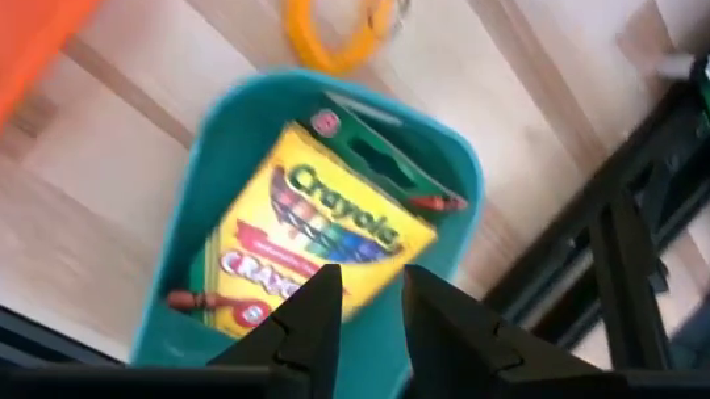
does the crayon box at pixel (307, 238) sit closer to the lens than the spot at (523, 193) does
Yep
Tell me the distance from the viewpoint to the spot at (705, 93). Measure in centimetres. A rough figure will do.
24 centimetres
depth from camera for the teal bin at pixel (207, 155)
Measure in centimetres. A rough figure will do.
17 centimetres
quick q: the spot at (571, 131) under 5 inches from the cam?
Nope
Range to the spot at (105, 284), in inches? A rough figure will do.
7 inches
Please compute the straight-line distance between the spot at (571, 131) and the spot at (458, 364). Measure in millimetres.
218 millimetres
